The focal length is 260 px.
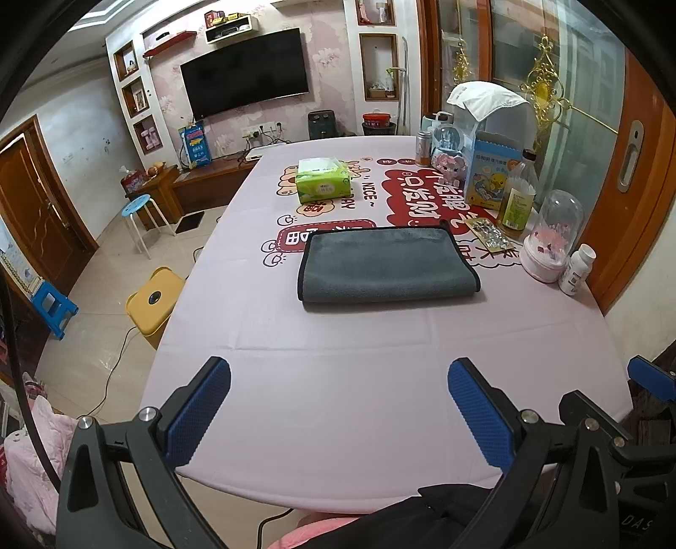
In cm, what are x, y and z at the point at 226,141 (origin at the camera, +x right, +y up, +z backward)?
(-107.5, 141.4, -209.1)

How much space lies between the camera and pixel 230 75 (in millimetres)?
1547

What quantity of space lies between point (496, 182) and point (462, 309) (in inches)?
14.25

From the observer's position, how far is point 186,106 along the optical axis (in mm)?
1727

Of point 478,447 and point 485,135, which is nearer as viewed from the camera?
point 478,447

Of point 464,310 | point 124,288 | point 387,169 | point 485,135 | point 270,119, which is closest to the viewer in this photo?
point 464,310

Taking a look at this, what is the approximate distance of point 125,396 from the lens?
1.052 m

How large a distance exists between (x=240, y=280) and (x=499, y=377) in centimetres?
47.8

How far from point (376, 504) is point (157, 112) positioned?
302.3cm

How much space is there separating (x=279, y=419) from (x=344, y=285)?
0.729 ft

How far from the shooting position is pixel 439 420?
0.928 feet

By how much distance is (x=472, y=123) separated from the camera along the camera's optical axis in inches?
23.29

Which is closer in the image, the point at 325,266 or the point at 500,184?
the point at 325,266

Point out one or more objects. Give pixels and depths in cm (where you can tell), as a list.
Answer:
- glass dome (549, 236)
- green tissue pack (323, 179): 59.8 cm
- white pill bottle (576, 270)
- grey towel (387, 263): 45.2 cm
- pink table (338, 380): 33.8 cm
- blister pack (490, 234): 49.5 cm

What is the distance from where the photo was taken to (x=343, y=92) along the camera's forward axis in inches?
69.75

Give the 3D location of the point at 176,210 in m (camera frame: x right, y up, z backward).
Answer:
(-1.575, 0.742, -2.143)

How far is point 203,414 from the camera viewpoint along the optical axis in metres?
0.082

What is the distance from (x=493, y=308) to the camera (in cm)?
38.2
